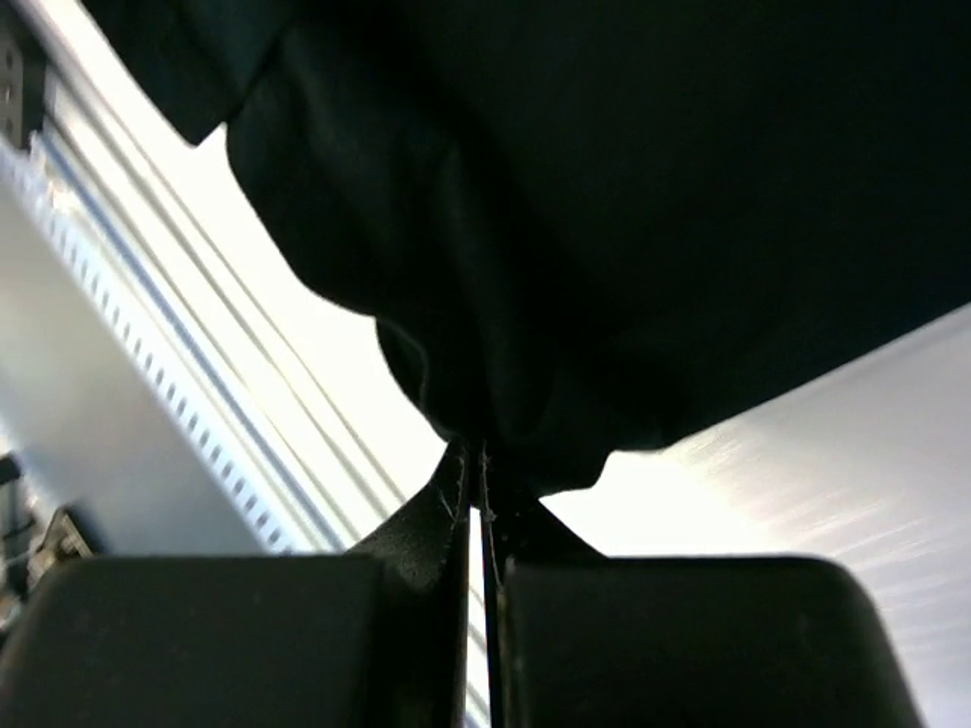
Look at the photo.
Is the black t-shirt located at 637,197 inside 17 centimeters of the manipulator's finger tips? yep
